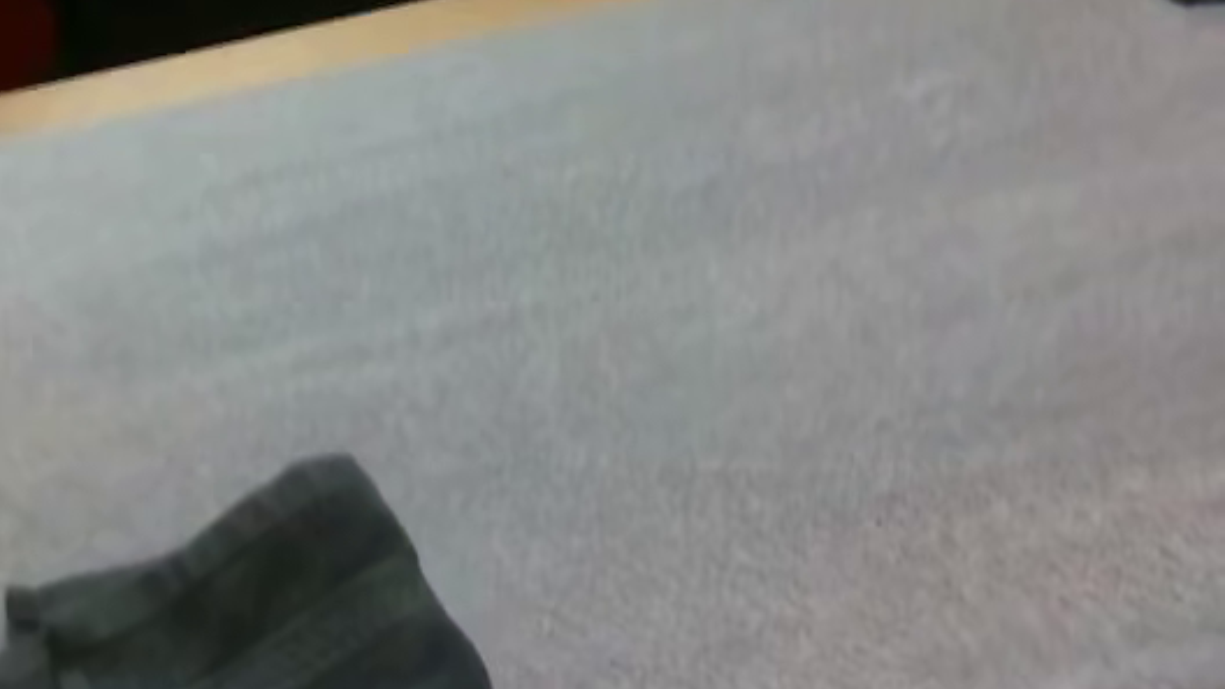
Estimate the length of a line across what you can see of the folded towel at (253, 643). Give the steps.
True size ≈ 16.6 cm
Opposite edges: (5, 643), (469, 643)
Apparent size = 469 − 5 = 464 px
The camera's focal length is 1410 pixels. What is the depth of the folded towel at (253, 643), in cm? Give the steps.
Distance = focal length × true size ÷ apparent size = 1410 × 16.6 ÷ 464 = 50.4 cm
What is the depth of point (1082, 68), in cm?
65.8
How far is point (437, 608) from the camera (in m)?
0.473
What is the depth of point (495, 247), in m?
0.646
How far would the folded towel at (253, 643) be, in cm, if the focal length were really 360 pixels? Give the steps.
Distance = focal length × true size ÷ apparent size = 360 × 16.6 ÷ 464 = 12.9 cm
